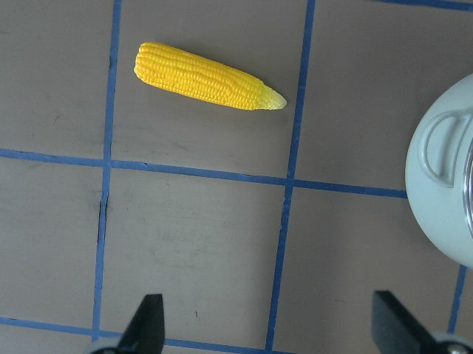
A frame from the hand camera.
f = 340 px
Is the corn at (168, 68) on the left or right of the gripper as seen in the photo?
The answer is left.
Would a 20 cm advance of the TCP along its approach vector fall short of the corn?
yes
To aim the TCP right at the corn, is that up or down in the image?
Up.
